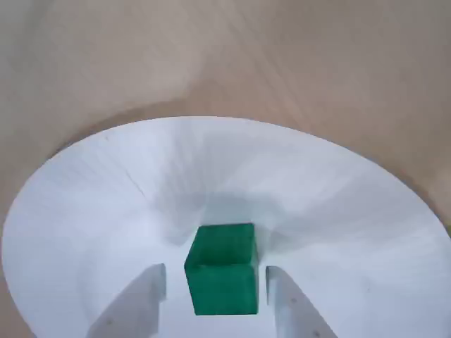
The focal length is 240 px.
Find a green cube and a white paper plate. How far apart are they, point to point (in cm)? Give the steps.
Green cube: pixel (222, 277), depth ≈ 7.3 cm
White paper plate: pixel (211, 170), depth ≈ 8.1 cm
Difference in the image plane ≈ 3.3 cm
Depth difference = 8.1 - 7.3 = 0.8 cm
Straight-line distance = √(difference in the image plane² + depth difference²) = √(3.3² + 0.8²) = 3.4 cm
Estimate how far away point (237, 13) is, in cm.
6.6
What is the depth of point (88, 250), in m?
0.103
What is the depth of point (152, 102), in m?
0.079
